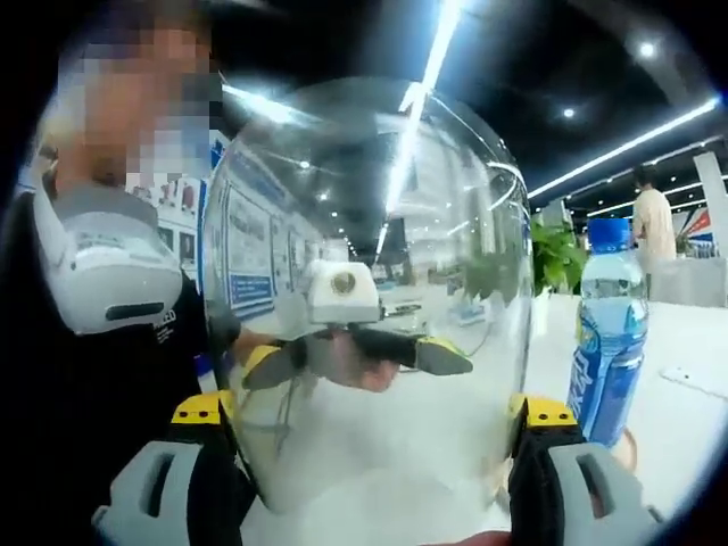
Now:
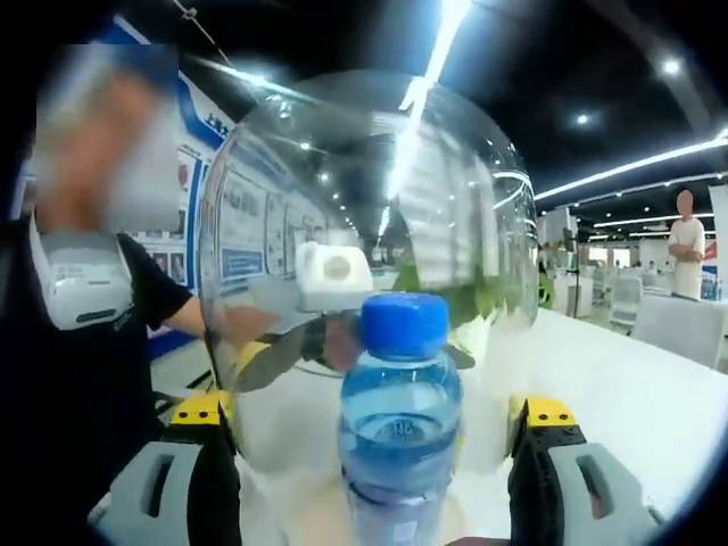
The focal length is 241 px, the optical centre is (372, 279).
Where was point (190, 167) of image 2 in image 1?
[196, 189]
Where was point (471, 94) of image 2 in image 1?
[462, 101]
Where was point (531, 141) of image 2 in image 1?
[522, 140]
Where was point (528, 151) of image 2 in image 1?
[519, 151]
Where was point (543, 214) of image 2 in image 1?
[537, 211]
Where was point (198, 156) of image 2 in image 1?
[202, 178]
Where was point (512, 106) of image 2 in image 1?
[501, 108]
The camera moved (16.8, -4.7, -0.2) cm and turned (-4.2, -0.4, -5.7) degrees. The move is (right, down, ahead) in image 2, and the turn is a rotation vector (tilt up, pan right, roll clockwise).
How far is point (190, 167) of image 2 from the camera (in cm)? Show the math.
Same point in image 1: (196, 189)
Lens distortion: too large to triangulate
Depth by eye ≈ 140.4 cm
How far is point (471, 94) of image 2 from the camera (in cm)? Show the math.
Same point in image 1: (462, 101)
Lens distortion: too large to triangulate
Depth by eye ≈ 191.6 cm
